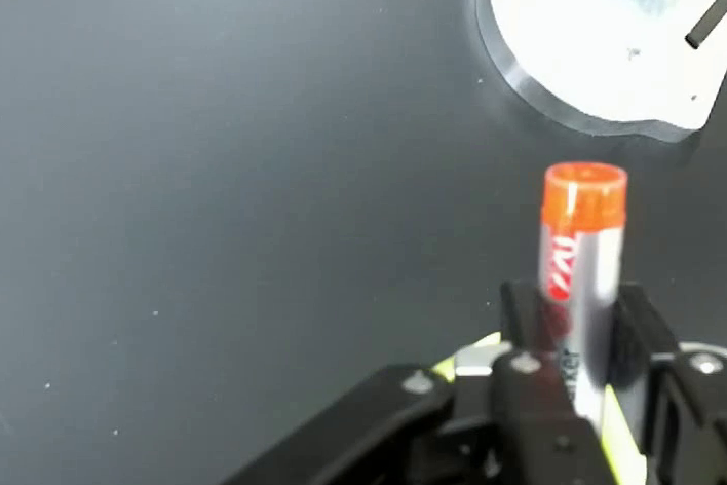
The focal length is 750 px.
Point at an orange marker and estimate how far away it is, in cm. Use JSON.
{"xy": [581, 244], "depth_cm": 15.6}
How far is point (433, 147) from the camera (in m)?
0.411
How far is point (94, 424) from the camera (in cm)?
30.0
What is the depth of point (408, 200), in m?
0.393
